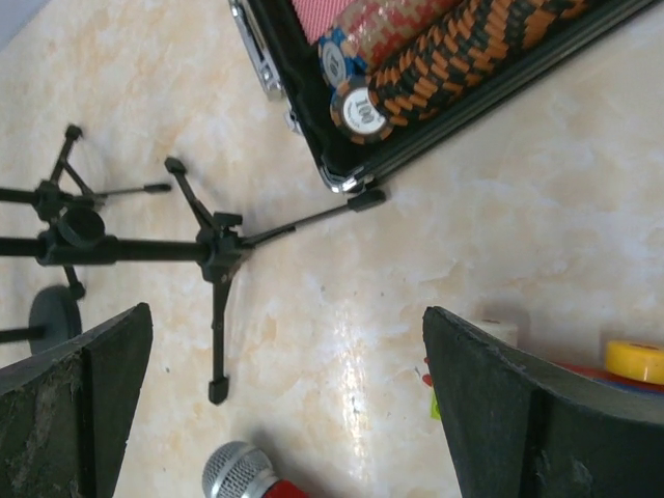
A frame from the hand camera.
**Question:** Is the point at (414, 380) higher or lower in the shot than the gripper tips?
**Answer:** lower

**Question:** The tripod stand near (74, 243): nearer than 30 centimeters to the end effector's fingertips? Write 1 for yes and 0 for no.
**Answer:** 1

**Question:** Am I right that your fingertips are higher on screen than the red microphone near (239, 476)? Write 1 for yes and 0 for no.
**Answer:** 1

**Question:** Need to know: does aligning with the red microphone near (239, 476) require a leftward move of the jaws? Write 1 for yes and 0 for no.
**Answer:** 1

